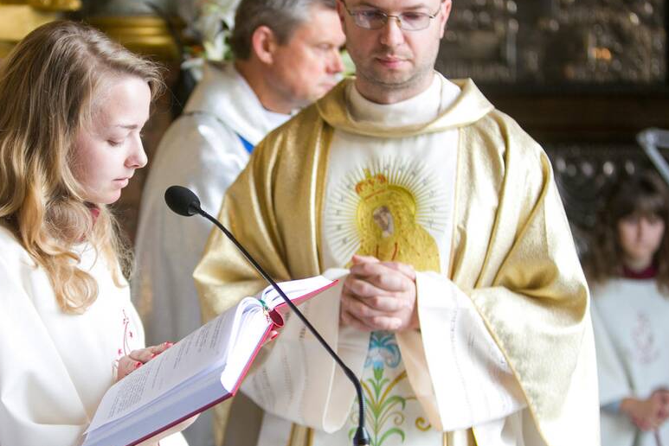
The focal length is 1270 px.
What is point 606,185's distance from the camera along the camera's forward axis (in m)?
5.52

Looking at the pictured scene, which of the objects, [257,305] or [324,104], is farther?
[324,104]

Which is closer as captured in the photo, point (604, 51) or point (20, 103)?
point (20, 103)

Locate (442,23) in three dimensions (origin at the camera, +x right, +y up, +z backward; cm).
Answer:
(25, 45, -289)

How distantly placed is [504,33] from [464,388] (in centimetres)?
321

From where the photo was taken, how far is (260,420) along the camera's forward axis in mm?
3094

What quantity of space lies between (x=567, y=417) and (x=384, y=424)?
40cm

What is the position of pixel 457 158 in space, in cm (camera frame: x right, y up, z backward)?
(28, 15, -291)

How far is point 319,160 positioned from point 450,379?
63 cm

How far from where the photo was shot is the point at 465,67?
5.66 m

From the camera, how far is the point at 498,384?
9.04 feet

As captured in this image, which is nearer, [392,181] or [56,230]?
[56,230]

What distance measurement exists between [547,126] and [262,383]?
3025mm

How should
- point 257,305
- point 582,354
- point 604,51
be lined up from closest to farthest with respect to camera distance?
point 257,305 < point 582,354 < point 604,51

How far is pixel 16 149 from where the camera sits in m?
2.13

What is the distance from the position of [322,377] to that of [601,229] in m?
2.22

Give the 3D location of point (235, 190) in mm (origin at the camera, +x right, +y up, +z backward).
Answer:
(-238, 78, -3047)

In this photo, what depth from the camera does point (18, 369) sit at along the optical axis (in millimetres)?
2000

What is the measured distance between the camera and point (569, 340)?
9.07 feet

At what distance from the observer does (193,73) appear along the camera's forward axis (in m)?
4.63

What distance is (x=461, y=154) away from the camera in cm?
291

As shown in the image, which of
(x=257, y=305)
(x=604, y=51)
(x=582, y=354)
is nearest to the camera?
(x=257, y=305)

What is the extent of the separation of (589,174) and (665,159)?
0.32 metres
